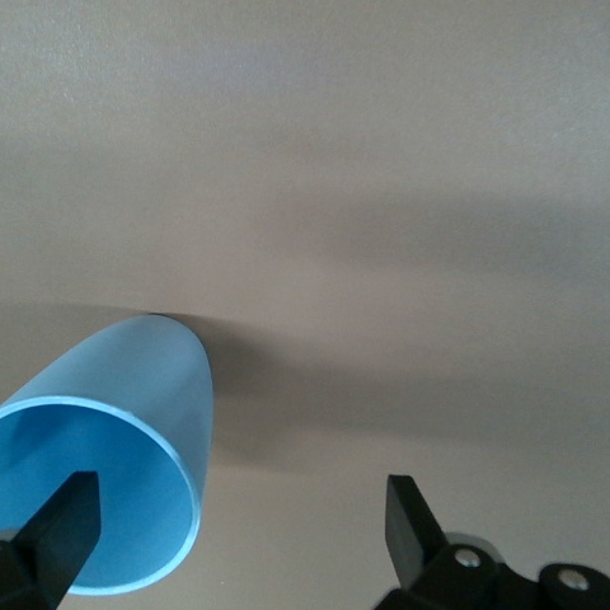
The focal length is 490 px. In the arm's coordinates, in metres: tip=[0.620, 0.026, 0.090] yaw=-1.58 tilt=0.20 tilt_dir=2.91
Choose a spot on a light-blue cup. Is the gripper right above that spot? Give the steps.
Light-blue cup: at (120, 407)
Spot straight below the gripper: (264, 371)
Gap right in the picture: about -0.035 m
Gap up in the picture: about 0.036 m (as if seen from straight overhead; perspective puts the point's pixel below the landing spot)
Picture right, in the arm's axes = (cos(yaw), sin(yaw)) = (cos(-1.58), sin(-1.58)) = (-0.009, -1.000)
Picture up, in the arm's axes = (-sin(yaw), cos(yaw)) = (1.000, -0.009)
Move = gap right * picture right + gap up * picture up = -0.035 * (-0.009, -1.000) + 0.036 * (1.000, -0.009) = (0.036, 0.035) m
New position = tip + move = (0.620, 0.026) + (0.036, 0.035) = (0.656, 0.061) m
Distance to move = sqrt(0.036^2 + 0.035^2) = 0.050 m
Lined up (within 0.02 m)? 0.050 >= 0.02, so no
